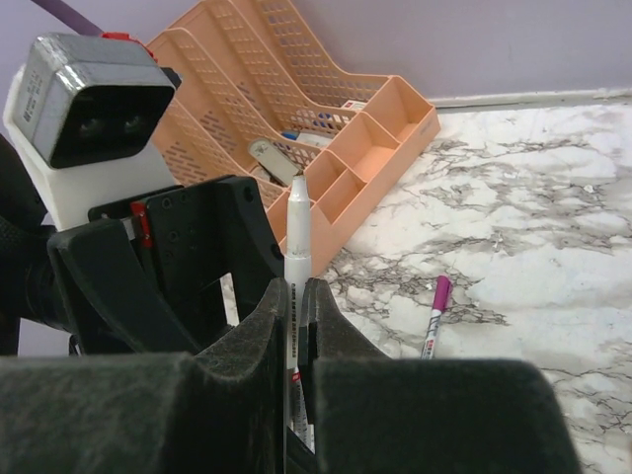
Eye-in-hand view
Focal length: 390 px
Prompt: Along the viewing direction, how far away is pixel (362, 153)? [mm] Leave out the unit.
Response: 580

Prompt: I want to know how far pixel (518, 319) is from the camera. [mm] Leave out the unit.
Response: 372

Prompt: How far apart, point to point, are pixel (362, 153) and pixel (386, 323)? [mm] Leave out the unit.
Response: 266

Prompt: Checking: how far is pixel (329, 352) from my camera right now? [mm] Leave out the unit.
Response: 79

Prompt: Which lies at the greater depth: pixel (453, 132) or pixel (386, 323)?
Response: pixel (453, 132)

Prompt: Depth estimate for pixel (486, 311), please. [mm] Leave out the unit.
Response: 391

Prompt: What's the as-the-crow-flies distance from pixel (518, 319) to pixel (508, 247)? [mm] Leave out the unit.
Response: 86

